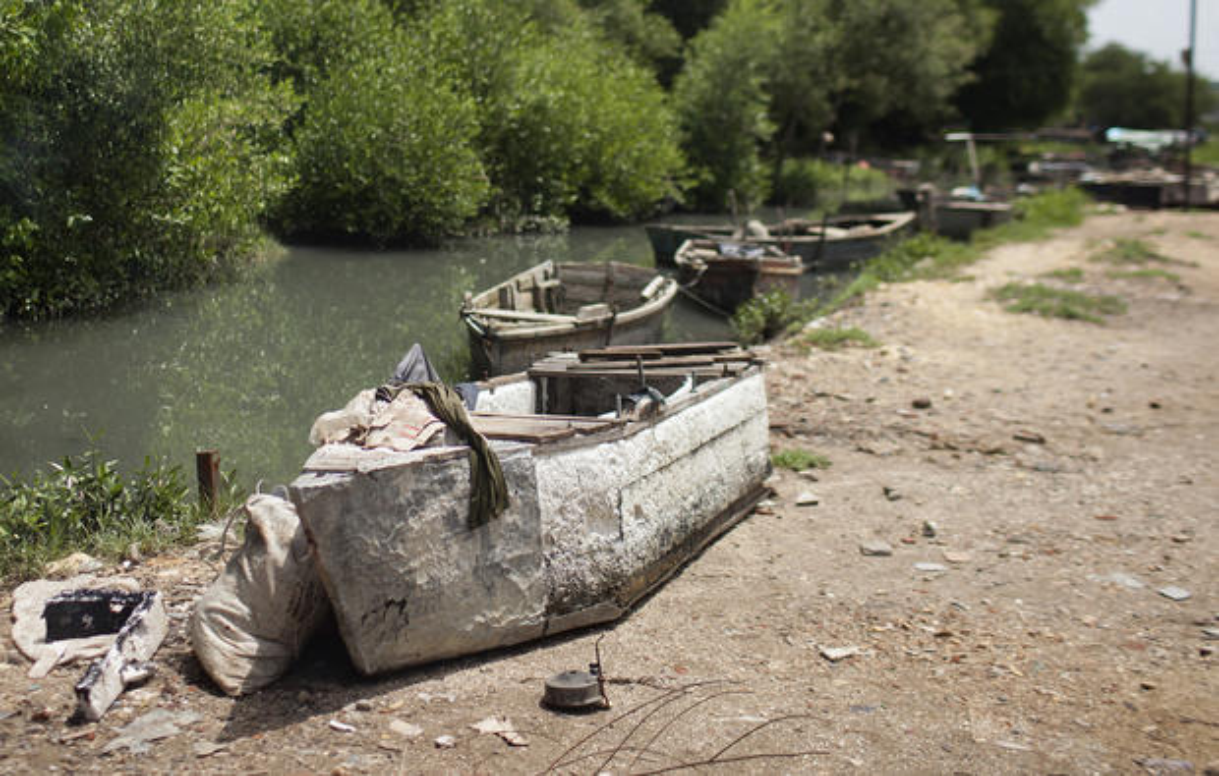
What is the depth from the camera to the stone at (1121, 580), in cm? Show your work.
Edge pixels: (1091, 576), (1145, 586)
Physical span across the line of sight: about 30.6 cm
Span in the image = sqrt((1145 - 1091)^2 + (586 - 576)^2) = 55 px
Focal length: about 1110 px
Depth = focal length * physical span / span in the image = 1110 * 30.6 / 55 = 617.6 cm
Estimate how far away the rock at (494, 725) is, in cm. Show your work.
Edge pixels: (472, 728), (511, 722)
Physical span across the line of sight: about 16.1 cm
Span in the image = sqrt((511 - 472)^2 + (728 - 722)^2) = 39 px
Depth = focal length * physical span / span in the image = 1110 * 16.1 / 39 = 458.2 cm
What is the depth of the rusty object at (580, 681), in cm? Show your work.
Edge pixels: (597, 638), (597, 710)
Physical span across the line of sight: about 29.7 cm
Span in the image = 710 - 638 = 72 px
Depth = focal length * physical span / span in the image = 1110 * 29.7 / 72 = 457.9 cm
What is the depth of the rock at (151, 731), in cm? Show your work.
Edge pixels: (102, 752), (194, 711)
Physical span across the line of sight: about 39.7 cm
Span in the image = sqrt((194 - 102)^2 + (752 - 711)^2) = 101 px
Depth = focal length * physical span / span in the image = 1110 * 39.7 / 101 = 436.3 cm
